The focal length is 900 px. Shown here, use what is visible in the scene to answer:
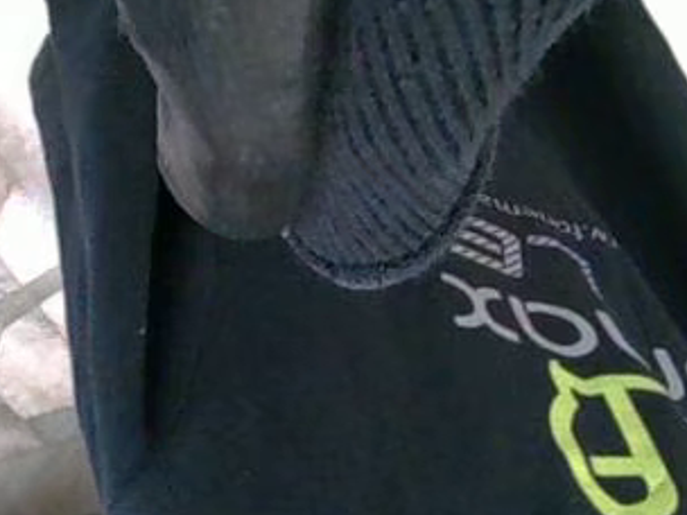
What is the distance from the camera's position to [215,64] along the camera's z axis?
6.6 centimetres

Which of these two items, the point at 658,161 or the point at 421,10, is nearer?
the point at 421,10

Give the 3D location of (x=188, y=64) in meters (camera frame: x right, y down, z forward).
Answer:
(-0.012, -0.014, 0.068)

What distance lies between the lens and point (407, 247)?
0.078 meters

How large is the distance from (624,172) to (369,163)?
13.95 inches

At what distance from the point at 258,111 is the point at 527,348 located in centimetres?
21.3

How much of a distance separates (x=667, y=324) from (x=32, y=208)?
71.2cm

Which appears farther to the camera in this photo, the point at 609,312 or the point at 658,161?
the point at 658,161

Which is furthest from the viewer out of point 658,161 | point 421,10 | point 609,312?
point 658,161

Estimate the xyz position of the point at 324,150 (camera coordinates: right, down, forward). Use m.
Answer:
(-0.002, -0.008, 0.070)

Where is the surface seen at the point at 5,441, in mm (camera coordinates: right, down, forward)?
(-434, 237, 1132)

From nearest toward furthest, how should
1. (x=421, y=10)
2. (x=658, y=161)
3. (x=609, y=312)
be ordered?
(x=421, y=10) → (x=609, y=312) → (x=658, y=161)

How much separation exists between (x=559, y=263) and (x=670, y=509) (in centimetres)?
10.6

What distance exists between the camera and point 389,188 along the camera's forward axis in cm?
7.0

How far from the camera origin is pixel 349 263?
0.273 feet

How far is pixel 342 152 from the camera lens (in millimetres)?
69

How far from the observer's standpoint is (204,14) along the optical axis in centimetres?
6.4

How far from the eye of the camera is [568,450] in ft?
0.794

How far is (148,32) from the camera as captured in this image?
7.0cm

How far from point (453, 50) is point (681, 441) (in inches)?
9.02

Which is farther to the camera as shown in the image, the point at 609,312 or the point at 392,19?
the point at 609,312

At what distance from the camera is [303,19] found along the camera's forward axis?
0.063 meters
